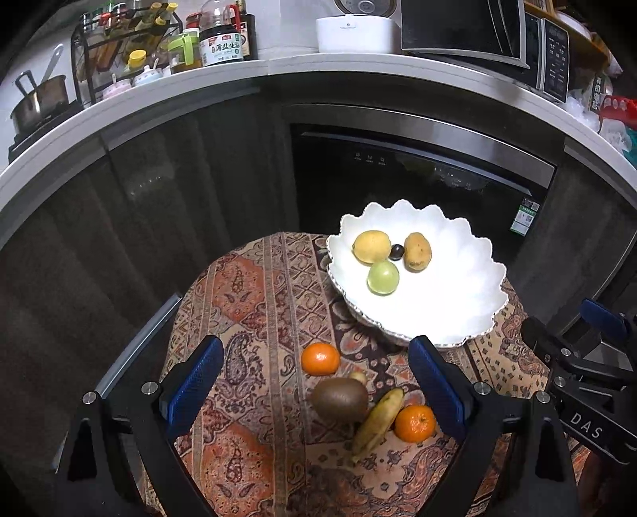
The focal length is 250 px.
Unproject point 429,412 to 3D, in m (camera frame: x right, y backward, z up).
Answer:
(0.125, -0.214, -0.155)

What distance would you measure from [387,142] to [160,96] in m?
0.429

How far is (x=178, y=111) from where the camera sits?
30.0 centimetres

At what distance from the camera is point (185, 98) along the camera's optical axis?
0.295m

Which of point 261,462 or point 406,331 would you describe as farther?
point 406,331

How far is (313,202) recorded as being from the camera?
2.108 feet

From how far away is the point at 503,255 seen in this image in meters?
0.449

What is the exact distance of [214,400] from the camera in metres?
0.261

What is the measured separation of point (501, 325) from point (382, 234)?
9.94 inches

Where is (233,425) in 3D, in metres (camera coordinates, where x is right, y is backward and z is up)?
(-0.098, -0.239, -0.186)

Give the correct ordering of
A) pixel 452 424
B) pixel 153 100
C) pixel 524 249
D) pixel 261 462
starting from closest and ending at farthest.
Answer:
1. pixel 452 424
2. pixel 261 462
3. pixel 153 100
4. pixel 524 249

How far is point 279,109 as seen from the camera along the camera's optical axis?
1.601 feet

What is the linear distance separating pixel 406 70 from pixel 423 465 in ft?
1.877

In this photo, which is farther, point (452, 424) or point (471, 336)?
point (471, 336)

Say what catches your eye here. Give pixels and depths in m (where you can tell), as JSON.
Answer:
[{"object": "pale countertop", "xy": [278, 69], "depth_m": 0.387}, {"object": "condiment rack", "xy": [119, 43]}, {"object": "steel saucepan", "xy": [38, 101]}, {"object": "patterned cloth", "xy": [254, 318], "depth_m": 0.349}, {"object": "white rice cooker", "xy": [356, 34]}, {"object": "large dark sauce bottle", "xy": [221, 38]}]

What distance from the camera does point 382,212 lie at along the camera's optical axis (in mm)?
420

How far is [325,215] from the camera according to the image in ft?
2.157

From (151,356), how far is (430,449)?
0.527 metres
